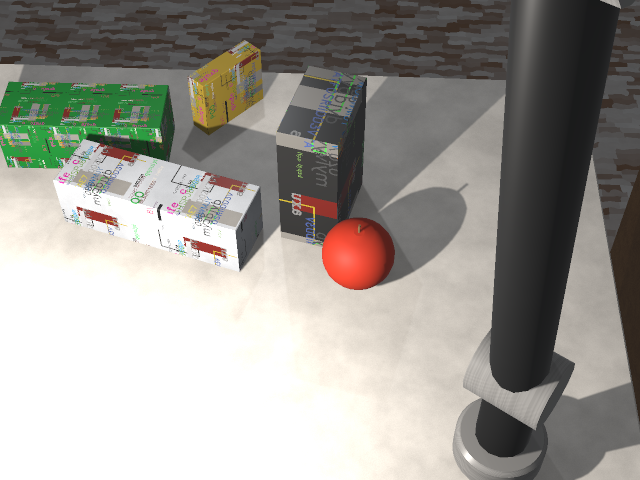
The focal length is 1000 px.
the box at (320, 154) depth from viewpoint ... 977 millimeters
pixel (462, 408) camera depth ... 959 millimeters
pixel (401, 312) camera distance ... 1031 millimeters
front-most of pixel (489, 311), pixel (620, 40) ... pixel (489, 311)
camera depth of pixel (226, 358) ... 996 millimeters
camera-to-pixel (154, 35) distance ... 2476 millimeters
